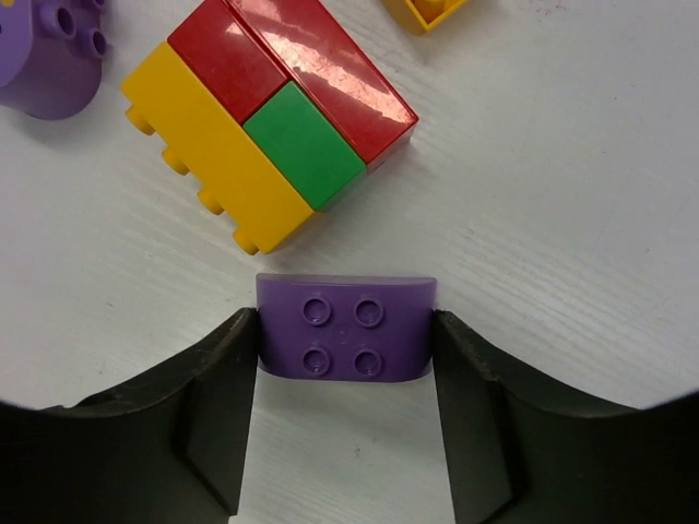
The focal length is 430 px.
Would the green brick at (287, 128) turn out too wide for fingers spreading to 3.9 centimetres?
No.
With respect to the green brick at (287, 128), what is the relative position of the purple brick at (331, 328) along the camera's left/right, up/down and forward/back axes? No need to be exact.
Right: 1 centimetre, then down: 6 centimetres, then forward: 2 centimetres.
